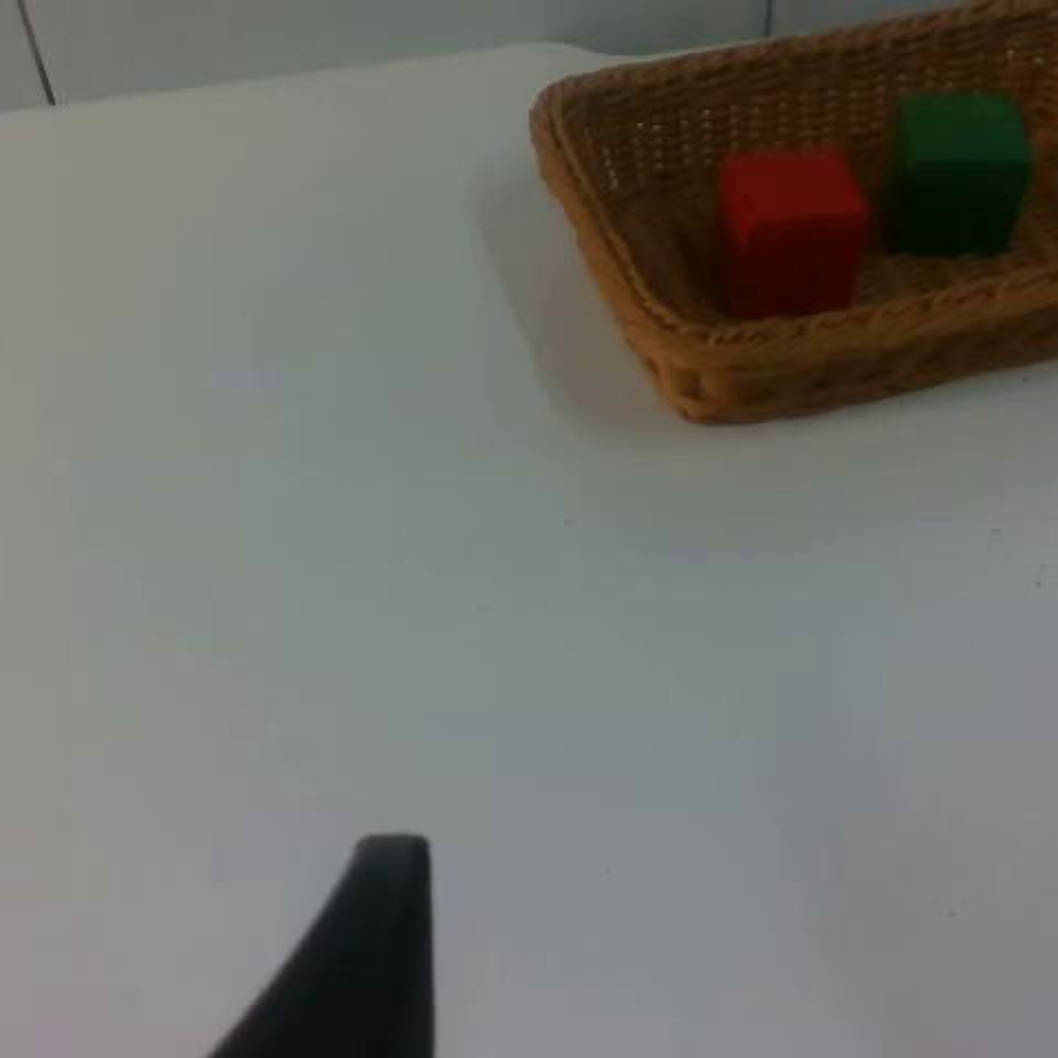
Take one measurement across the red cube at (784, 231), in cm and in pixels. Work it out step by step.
Real size ≈ 5.6 cm
Edges: (723, 238), (868, 223)
Size in the image = √((868 - 723)² + (238 - 223)²) = 146 px
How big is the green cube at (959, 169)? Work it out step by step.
Real size ≈ 6.6 cm
Edges: (959, 95), (959, 254)
Size in the image = 254 - 95 = 159 px
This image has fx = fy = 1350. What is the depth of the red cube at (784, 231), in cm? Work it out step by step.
Distance from the camera = focal length × real size / size in the image = 1350 × 5.6 / 146 = 51.8 cm
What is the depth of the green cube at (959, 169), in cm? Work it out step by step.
Distance from the camera = focal length × real size / size in the image = 1350 × 6.6 / 159 = 56.0 cm
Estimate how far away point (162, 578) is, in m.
0.512
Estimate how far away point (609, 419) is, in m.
0.558
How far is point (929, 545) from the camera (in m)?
0.509
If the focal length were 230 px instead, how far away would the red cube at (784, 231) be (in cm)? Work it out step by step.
Distance from the camera = focal length × real size / size in the image = 230 × 5.6 / 146 = 8.8 cm
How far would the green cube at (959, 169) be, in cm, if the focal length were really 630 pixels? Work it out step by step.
Distance from the camera = focal length × real size / size in the image = 630 × 6.6 / 159 = 26.2 cm
